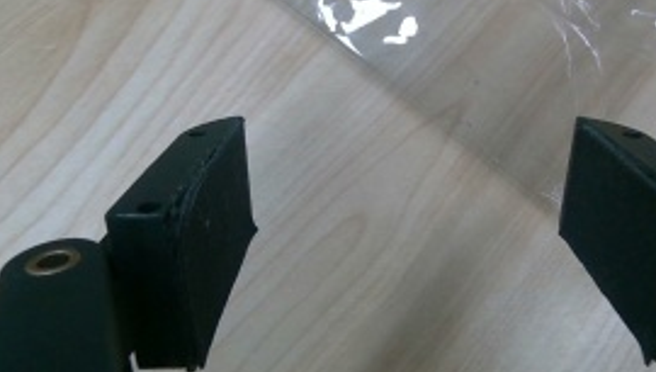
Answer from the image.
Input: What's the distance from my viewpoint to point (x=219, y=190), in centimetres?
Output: 8.4 centimetres
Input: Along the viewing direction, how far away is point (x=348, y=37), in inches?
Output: 7.1 inches
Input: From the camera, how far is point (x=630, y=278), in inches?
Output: 2.7 inches
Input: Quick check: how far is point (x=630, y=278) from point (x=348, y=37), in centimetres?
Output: 13.2 centimetres
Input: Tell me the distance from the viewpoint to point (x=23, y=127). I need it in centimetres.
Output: 18.1 centimetres
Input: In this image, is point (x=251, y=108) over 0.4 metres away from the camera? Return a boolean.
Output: False
